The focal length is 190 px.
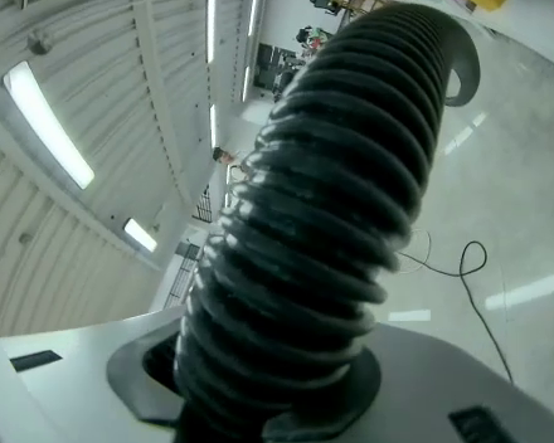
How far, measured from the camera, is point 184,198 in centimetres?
469.6

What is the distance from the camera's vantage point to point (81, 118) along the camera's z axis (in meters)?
1.19

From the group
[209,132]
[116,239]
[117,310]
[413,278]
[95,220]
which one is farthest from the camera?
[209,132]

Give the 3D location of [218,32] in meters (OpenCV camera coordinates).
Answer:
(-1.170, -4.342, 3.053)

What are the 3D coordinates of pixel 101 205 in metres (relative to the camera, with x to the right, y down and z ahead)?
(-2.353, -0.181, 1.927)

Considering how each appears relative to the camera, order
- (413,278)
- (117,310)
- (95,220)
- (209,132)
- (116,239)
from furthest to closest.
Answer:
(209,132) → (117,310) → (116,239) → (95,220) → (413,278)

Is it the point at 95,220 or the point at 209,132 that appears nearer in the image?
the point at 95,220

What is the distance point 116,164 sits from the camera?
1.99m

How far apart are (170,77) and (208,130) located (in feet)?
8.14

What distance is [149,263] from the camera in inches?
138.60

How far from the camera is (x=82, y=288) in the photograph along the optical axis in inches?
71.32

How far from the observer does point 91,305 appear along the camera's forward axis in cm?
204.2

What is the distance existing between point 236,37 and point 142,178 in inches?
193.76

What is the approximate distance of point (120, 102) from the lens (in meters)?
1.64

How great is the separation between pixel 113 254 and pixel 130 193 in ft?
3.52

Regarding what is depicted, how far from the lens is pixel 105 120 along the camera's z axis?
1523mm

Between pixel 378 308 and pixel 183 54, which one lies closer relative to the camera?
pixel 378 308

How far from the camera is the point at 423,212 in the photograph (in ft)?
3.30

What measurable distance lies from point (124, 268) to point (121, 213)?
3.781 feet

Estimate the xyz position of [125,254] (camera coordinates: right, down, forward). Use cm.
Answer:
(-267.8, 64.9, 275.9)

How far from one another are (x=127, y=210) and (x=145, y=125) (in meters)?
1.44

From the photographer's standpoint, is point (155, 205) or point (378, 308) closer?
point (378, 308)

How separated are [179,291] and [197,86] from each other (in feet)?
16.76
